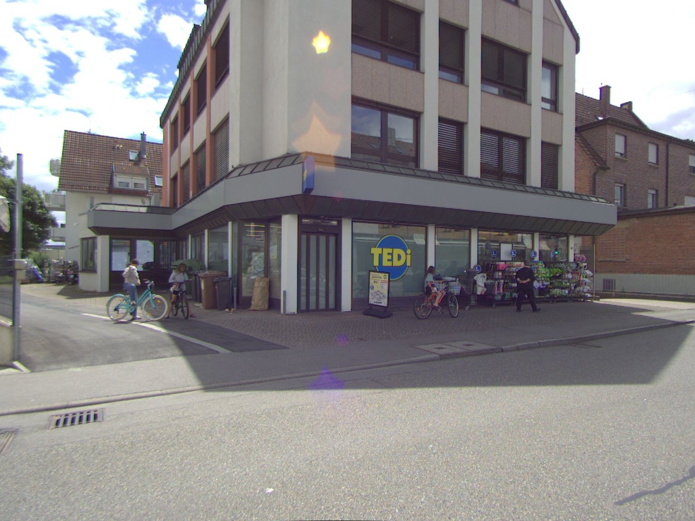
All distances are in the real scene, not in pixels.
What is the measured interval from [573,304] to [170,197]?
20.7 metres

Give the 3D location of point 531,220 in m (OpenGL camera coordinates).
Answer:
(6.33, 1.32, -14.90)

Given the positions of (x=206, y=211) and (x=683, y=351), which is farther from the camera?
(x=206, y=211)

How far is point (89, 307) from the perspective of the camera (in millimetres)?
12720

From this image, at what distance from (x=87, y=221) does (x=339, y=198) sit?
14285 millimetres

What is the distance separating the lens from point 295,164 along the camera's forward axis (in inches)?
405

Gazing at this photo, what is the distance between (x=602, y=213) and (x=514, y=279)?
616 cm

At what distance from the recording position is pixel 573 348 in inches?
333

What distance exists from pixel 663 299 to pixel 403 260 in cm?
1200

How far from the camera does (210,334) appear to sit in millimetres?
8246

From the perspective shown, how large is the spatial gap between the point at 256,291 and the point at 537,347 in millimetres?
7281

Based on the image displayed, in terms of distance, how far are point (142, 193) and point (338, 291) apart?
2991cm

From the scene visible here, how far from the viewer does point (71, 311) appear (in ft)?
37.4

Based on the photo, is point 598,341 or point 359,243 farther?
point 359,243

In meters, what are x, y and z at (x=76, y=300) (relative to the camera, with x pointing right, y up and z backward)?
(-9.81, -1.39, -15.25)

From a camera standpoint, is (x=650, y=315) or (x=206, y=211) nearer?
(x=650, y=315)

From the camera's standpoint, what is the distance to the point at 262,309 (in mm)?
11538

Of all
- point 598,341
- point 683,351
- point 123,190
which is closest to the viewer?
point 683,351

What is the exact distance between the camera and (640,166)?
1119 inches

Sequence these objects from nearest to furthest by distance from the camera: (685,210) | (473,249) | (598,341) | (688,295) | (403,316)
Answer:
1. (598,341)
2. (403,316)
3. (473,249)
4. (688,295)
5. (685,210)

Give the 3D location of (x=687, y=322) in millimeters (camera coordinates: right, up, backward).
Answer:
(9463, -1658, -12100)

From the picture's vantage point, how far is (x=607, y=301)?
1616 cm

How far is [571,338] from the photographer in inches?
384
